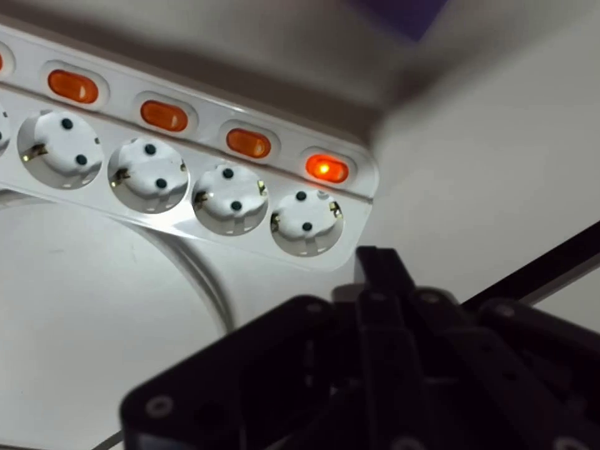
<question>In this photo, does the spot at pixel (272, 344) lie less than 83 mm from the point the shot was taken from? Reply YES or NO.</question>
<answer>NO</answer>
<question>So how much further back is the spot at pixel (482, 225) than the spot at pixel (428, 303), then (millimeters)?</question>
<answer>175 mm</answer>
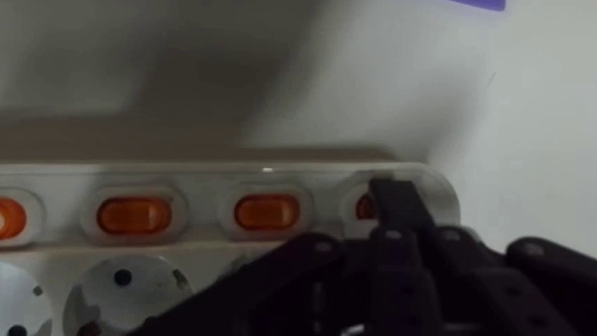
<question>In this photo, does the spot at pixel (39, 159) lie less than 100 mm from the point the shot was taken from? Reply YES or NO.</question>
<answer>NO</answer>
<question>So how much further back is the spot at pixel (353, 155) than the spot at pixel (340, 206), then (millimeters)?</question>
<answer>40 mm</answer>
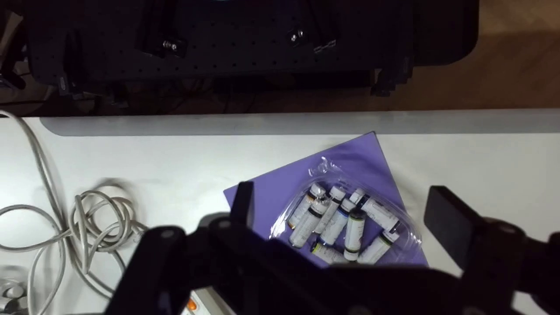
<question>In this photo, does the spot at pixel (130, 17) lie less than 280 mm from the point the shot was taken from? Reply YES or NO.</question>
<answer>NO</answer>
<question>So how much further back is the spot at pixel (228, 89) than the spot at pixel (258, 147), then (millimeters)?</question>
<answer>723 mm</answer>
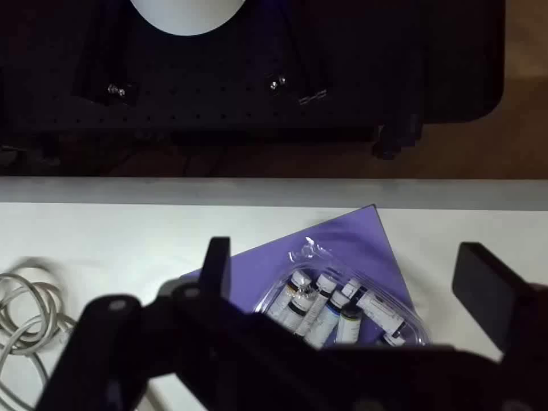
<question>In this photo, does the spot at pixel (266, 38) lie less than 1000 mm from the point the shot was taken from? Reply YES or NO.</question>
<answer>YES</answer>
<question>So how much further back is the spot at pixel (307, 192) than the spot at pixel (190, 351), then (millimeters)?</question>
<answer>396 mm</answer>
